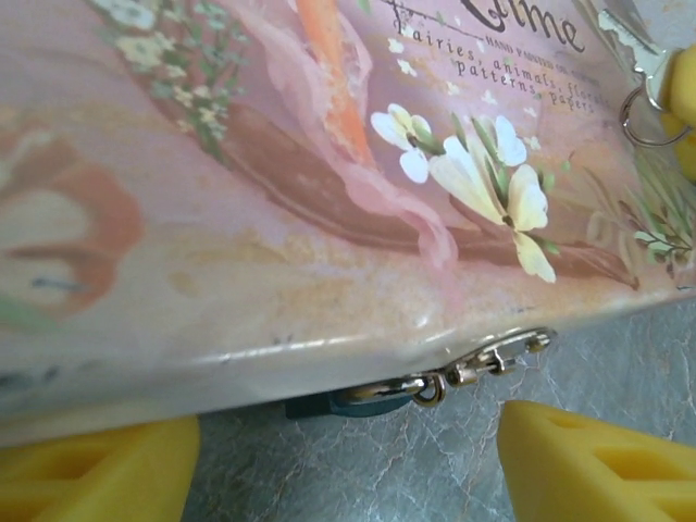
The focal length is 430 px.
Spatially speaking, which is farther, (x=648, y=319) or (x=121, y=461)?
(x=648, y=319)

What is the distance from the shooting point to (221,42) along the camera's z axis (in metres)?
0.048

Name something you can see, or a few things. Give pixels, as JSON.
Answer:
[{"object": "tiny blue-teal padlock", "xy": [344, 407]}]

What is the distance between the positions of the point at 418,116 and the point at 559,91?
4.9 centimetres

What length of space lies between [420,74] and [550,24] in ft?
0.194

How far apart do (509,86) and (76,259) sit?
8.1 cm

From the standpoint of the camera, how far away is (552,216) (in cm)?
7.4

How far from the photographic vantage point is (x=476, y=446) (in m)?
0.157

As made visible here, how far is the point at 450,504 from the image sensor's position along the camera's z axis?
0.467 ft

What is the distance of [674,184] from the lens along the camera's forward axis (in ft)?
0.355

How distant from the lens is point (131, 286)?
0.115ft

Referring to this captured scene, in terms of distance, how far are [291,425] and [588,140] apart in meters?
0.106

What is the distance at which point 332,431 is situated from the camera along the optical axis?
0.130 m

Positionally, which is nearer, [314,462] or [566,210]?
[566,210]

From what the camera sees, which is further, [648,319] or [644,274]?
[648,319]

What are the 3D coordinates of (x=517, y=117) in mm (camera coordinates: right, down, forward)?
(33, -27, 81)

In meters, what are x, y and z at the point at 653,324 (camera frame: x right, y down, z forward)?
(0.190, 0.038, 0.259)

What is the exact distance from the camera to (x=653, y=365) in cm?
24.2
